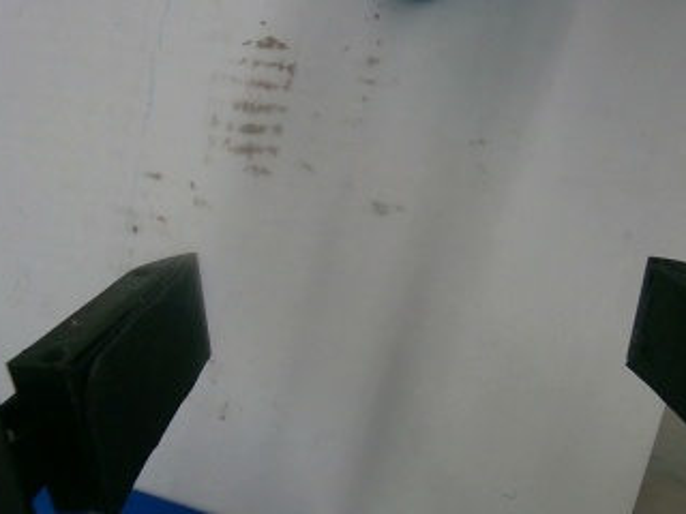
Prompt: Tell me how far it is between point (476, 403) and point (594, 467).
A: 12 centimeters
B: 7 centimeters
Response: B

Prompt: Which would the camera see as farther away: point (204, 397) or point (588, 405)?
A: point (588, 405)
B: point (204, 397)
Response: B

Prompt: what is distance of point (594, 467) to the camera
A: 23 centimeters
B: 11 centimeters
Response: A

Prompt: Point (35, 303) vs point (476, 403), which is nearer the lens?
A: point (35, 303)
B: point (476, 403)
Response: B

Prompt: Between point (588, 405) and point (35, 303), what's the distance?
A: 14 centimeters
B: 46 centimeters
C: 31 centimeters
D: 21 centimeters
Response: C

Prompt: does the camera sit more than 20 centimeters from point (112, 247)
A: Yes
B: No
Response: A

Prompt: Let me know the depth of point (286, 440).
A: 109 centimeters
B: 53 centimeters
C: 26 centimeters
D: 226 centimeters
Response: C

